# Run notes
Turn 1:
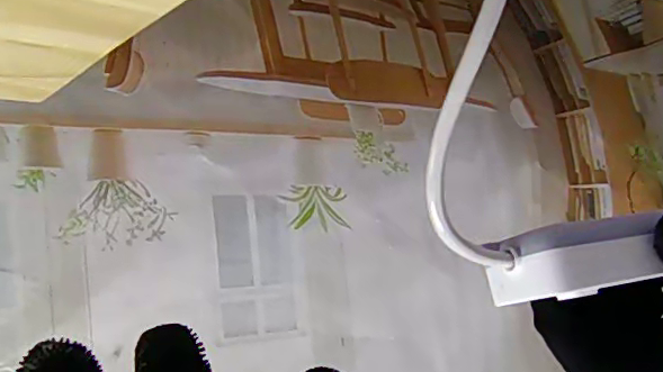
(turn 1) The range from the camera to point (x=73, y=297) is 21.6 inches.
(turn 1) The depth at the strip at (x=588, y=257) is 10.3 inches.
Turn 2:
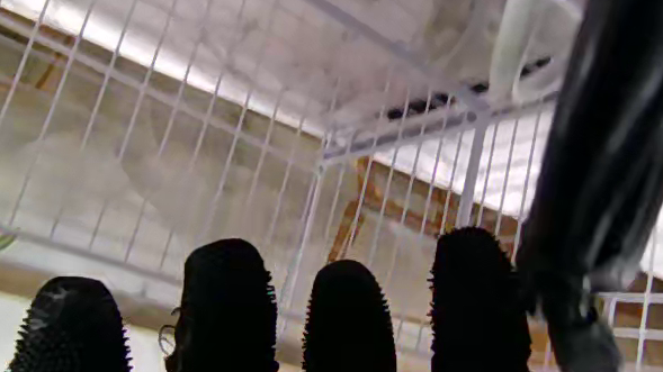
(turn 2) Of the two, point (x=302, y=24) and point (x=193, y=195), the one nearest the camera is point (x=302, y=24).
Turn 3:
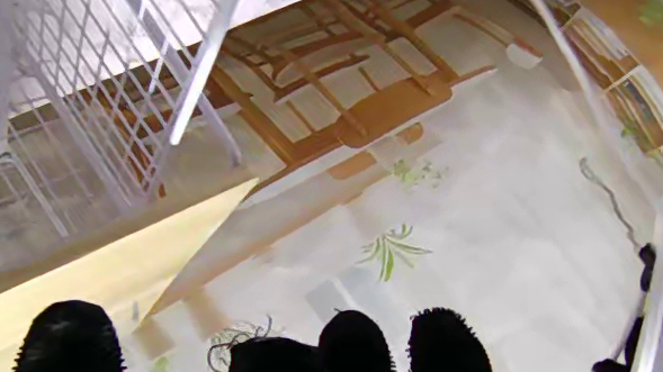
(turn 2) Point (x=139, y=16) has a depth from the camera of 15.6 inches.
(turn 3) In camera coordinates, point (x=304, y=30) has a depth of 33.7 inches.
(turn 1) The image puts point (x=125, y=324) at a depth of 22.1 inches.
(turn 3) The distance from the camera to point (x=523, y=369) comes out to 26.0 inches.
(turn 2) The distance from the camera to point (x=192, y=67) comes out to 17.5 inches.
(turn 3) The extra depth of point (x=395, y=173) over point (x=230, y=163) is 20.5 inches.
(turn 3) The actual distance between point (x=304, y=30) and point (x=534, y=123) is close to 13.1 inches.
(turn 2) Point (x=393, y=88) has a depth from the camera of 15.5 inches.
